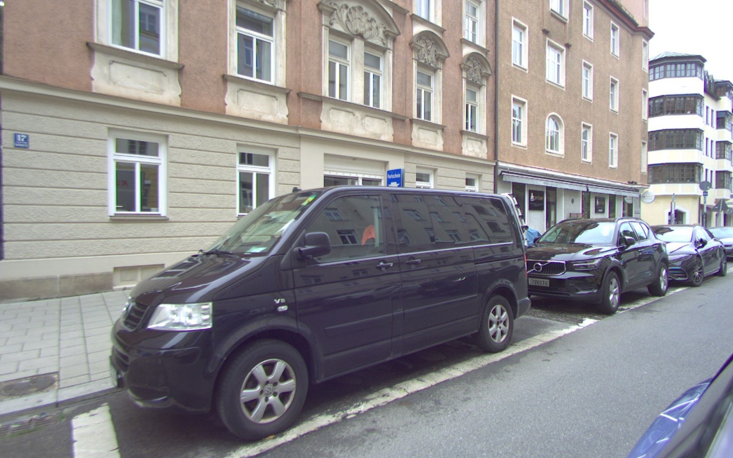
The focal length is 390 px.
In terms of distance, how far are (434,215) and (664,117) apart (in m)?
44.9

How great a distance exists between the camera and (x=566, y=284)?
21.5ft

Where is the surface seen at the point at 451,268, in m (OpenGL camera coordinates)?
(0.90, -0.40, -4.15)

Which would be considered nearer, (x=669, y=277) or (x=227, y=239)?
(x=227, y=239)

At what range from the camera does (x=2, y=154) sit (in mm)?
6690

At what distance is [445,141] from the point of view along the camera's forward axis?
14.2m

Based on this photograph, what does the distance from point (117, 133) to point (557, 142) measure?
1975 centimetres

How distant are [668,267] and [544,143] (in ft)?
38.0

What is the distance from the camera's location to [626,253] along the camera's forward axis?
701 centimetres

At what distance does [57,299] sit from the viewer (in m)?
7.09

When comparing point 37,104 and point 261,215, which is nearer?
point 261,215

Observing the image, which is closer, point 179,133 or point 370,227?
point 370,227

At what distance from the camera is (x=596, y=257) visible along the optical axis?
21.4 feet

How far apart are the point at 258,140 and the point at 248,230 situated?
5933 millimetres

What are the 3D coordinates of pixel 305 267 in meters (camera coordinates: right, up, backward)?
(-0.76, -0.47, -4.83)

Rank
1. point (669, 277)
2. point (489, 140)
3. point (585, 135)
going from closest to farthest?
point (669, 277) → point (489, 140) → point (585, 135)

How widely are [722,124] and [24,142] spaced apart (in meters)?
58.4

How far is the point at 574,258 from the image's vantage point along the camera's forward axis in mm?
6622

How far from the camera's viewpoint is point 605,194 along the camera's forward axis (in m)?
23.2

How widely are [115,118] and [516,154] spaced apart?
1504 centimetres

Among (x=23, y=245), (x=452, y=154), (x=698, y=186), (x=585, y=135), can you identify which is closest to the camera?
(x=23, y=245)

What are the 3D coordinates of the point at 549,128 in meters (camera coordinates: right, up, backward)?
(9.21, 4.87, -19.53)

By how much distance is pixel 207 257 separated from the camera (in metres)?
3.37
